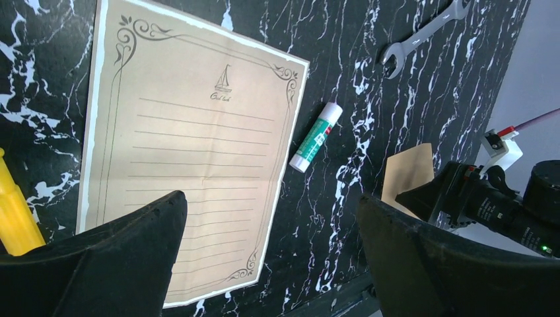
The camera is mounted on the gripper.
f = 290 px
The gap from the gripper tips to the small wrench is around 313 mm.
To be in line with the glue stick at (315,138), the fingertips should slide 46 mm right.
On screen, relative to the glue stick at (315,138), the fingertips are lower.
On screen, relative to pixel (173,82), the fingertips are lower.
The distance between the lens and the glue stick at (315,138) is 306 mm.
